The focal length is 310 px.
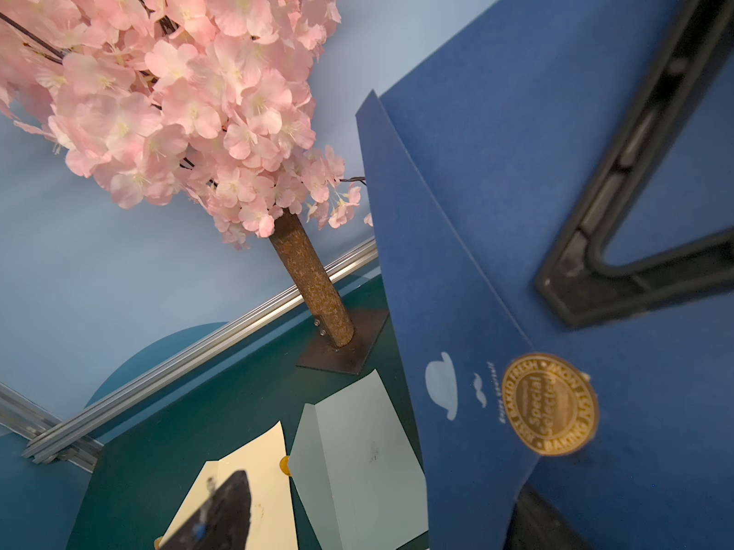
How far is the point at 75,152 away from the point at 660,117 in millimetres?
292

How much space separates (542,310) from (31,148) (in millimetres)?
594

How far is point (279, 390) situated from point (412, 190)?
1.592 feet

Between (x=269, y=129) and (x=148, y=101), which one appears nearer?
(x=148, y=101)

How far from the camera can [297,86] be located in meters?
0.239

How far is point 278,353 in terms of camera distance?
1.920 ft

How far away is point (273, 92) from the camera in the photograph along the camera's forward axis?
0.231 meters

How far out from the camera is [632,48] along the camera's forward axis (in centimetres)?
7.0

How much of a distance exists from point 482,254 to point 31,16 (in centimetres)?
31.3

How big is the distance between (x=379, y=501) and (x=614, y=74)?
0.378m

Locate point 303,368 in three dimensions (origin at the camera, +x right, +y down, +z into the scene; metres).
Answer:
(-0.109, 0.155, 0.528)

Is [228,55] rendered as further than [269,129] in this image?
No

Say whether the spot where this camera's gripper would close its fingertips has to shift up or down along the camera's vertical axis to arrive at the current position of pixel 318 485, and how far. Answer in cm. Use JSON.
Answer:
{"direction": "down", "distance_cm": 17.5}

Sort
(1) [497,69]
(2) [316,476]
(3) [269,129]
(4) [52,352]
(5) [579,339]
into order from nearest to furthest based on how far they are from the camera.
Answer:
(5) [579,339], (1) [497,69], (3) [269,129], (2) [316,476], (4) [52,352]

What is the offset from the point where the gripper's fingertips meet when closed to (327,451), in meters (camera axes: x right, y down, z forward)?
(-0.054, 0.162, 0.304)

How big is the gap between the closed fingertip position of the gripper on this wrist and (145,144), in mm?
229

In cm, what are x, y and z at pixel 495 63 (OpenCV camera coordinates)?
(3.7, -5.6, 9.2)

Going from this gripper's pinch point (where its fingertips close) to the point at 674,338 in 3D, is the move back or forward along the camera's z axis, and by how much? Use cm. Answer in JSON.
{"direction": "back", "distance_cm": 3.2}

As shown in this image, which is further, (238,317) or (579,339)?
(238,317)

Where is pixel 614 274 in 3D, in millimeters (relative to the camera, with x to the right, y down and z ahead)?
(52, 0, 64)

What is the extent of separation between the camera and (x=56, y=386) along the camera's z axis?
52.5cm

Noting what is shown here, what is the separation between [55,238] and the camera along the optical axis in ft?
1.481

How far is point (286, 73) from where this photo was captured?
24.0cm

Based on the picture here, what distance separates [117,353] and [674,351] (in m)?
0.701

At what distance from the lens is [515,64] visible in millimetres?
88

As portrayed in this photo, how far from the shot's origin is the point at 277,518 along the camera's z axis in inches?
13.90

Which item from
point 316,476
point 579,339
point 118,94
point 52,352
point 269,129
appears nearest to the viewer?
point 579,339
